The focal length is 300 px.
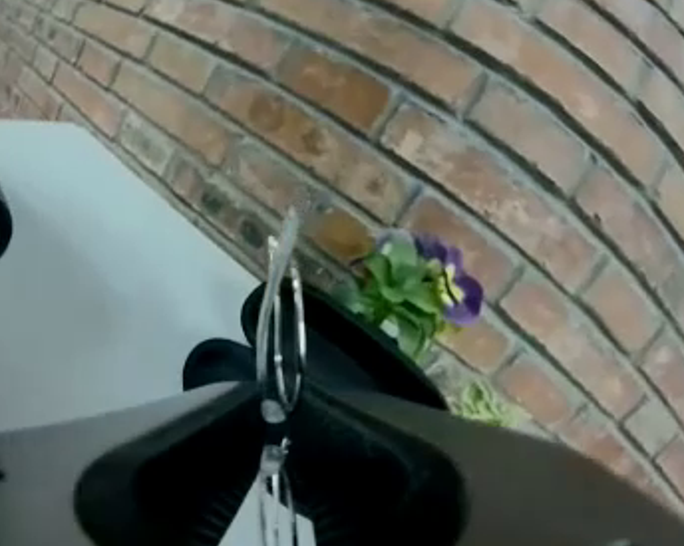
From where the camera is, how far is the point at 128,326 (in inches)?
7.13

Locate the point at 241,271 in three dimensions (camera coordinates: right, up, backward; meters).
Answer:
(-0.111, 0.001, -0.323)

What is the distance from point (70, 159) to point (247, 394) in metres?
0.37

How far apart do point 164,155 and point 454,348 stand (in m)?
0.40

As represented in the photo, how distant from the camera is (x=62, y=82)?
0.30 m

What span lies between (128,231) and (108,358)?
148 millimetres

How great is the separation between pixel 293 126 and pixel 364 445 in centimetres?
27.7

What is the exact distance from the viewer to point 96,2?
25.0 cm

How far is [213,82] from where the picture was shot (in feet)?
0.89

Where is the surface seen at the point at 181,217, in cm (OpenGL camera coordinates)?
(-19.2, 6.5, -32.4)

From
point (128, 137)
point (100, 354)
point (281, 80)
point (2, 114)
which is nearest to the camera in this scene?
point (100, 354)

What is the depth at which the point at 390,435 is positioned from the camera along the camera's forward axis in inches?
2.99

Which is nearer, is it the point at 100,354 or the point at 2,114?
the point at 100,354

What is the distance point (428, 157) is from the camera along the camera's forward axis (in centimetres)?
25.9

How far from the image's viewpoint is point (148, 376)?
0.551 feet

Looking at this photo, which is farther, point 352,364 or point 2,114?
point 2,114

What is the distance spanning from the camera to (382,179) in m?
0.27
